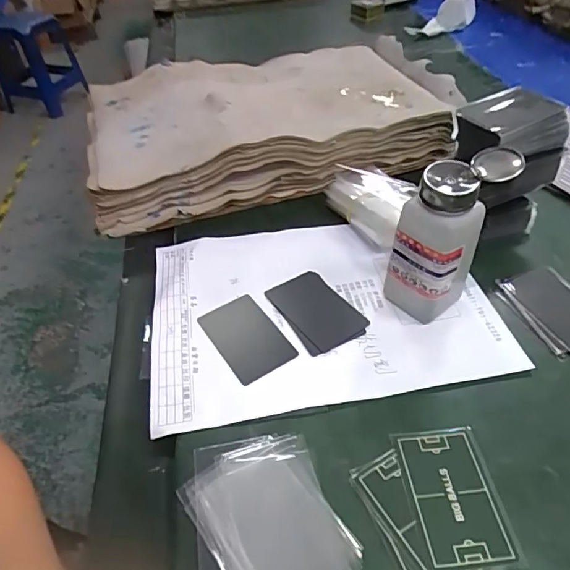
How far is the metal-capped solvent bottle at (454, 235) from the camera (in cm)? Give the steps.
Opposite edges: (506, 148), (418, 321)
Real size ~ 15.7 cm
Apparent size = sqrt((506 - 418)**2 + (321 - 148)**2) = 194 px
Focal length ~ 460 px
Depth = focal length * real size / apparent size = 460 * 15.7 / 194 = 37.2 cm
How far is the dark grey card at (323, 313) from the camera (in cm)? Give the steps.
Opposite edges: (293, 277), (344, 343)
Real size ~ 7.5 cm
Apparent size = sqrt((344 - 293)**2 + (343 - 277)**2) = 83 px
Depth = focal length * real size / apparent size = 460 * 7.5 / 83 = 41.6 cm
